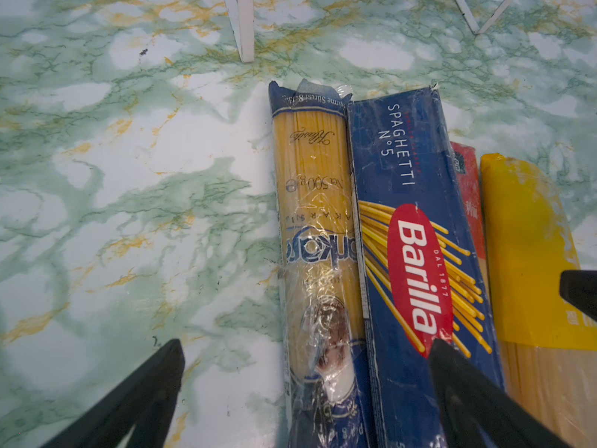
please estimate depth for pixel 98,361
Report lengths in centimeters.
17.2
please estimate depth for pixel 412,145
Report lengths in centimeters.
17.5
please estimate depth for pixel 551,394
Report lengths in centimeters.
17.6
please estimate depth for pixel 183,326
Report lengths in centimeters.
18.2
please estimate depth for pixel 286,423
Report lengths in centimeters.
17.9
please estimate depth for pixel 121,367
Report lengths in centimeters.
17.2
